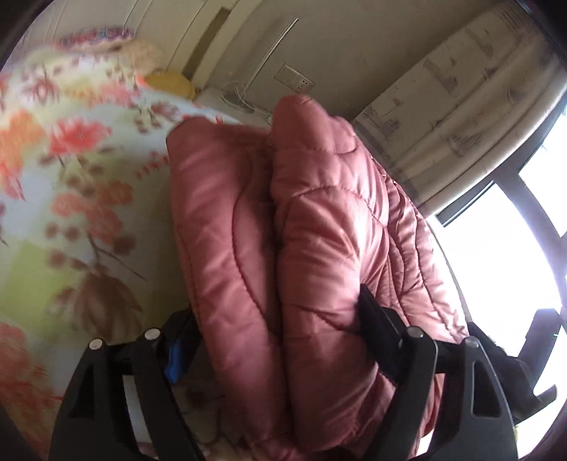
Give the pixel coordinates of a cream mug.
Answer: I'd need a view that shows the cream mug, and this one doesn't.
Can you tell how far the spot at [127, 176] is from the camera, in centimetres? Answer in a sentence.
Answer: The depth is 15.3 centimeters.
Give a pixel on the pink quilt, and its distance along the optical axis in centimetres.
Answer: [284, 220], 9.8 centimeters
